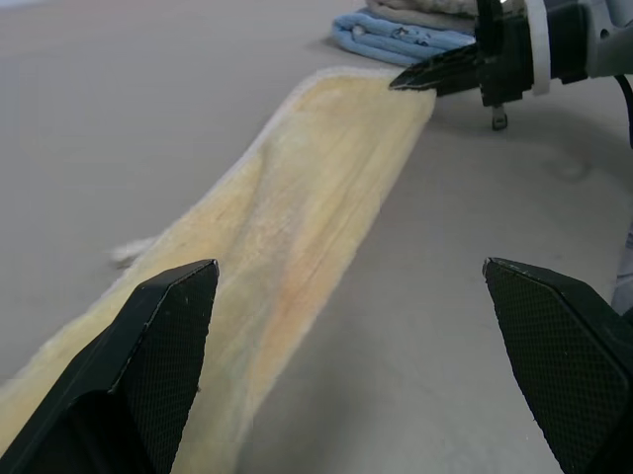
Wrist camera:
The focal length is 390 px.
Pixel 288,355 or pixel 406,199: which one is farther away from the camera?
=> pixel 406,199
Seen from the camera, which is farther off, pixel 583,174 or pixel 357,439?
=> pixel 583,174
How far is pixel 149,291 from me, looking through this camera (millimeters)?
=> 75
Distance of pixel 149,291 relative to pixel 406,199 (millimeters)?
=> 200
How far do you reckon pixel 590,445 is from pixel 583,174 (millimeters)?
=> 273
How far into the scene is pixel 590,445, counting from the camera (millimeters)?
=> 63
Distance of pixel 579,160 from the lens (millimeters)?
=> 291
